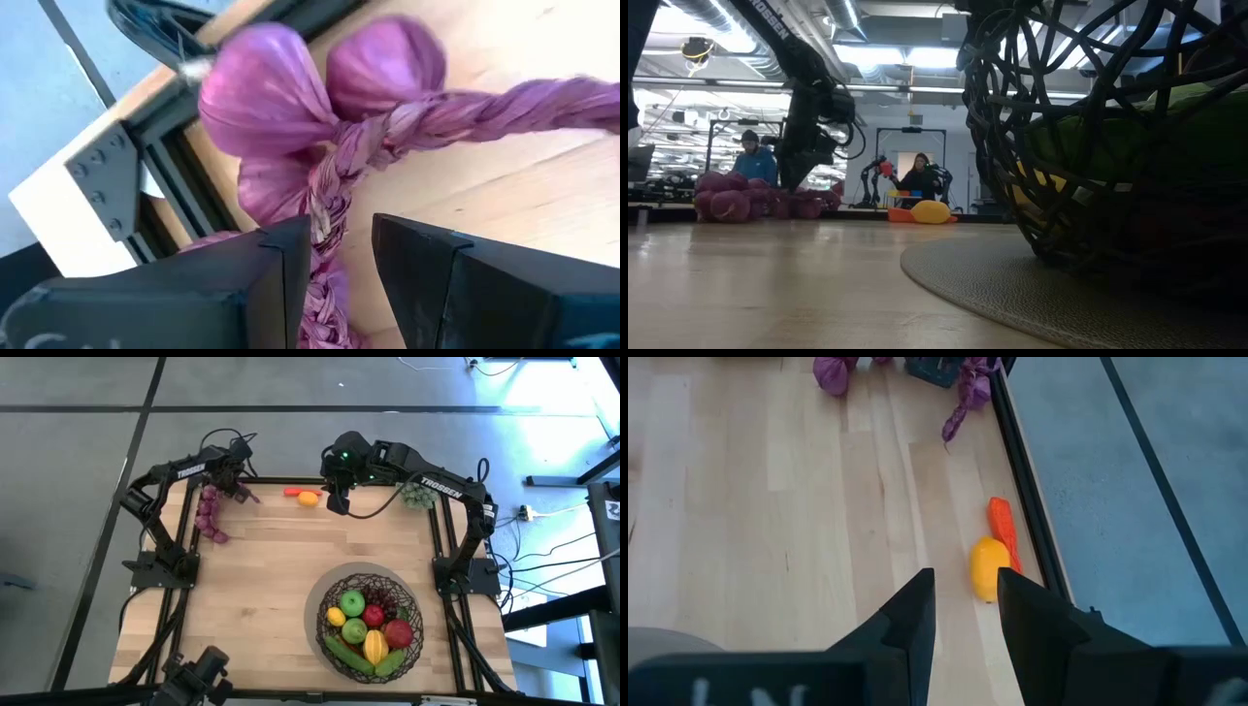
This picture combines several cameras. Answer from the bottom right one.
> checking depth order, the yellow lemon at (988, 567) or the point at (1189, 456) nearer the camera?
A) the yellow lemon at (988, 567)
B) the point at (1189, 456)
A
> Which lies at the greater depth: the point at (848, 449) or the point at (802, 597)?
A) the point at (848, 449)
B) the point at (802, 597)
A
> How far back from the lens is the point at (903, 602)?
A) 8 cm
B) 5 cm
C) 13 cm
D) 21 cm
A
